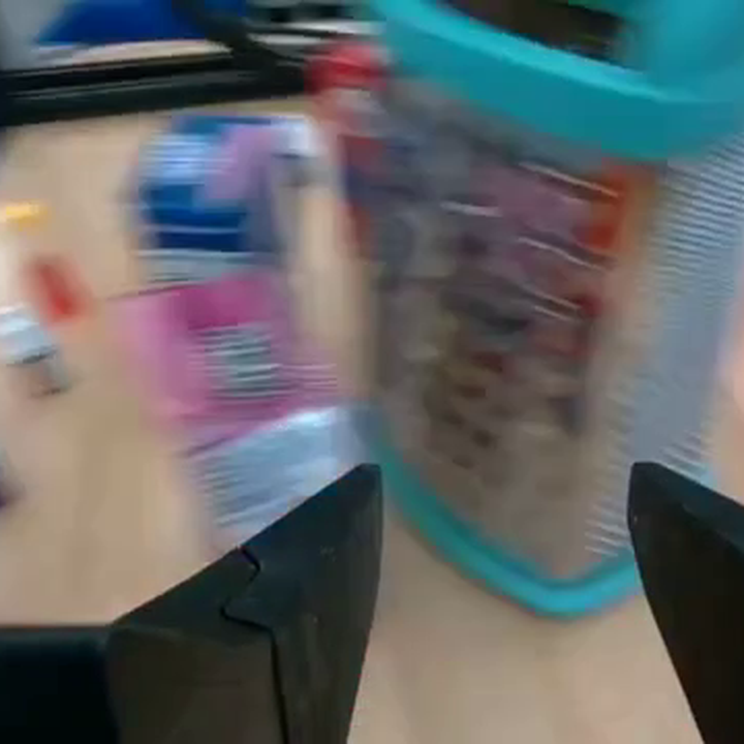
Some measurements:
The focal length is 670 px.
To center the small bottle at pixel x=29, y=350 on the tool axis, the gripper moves 208 mm left and 46 mm down.
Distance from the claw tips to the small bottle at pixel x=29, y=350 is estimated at 298 mm.
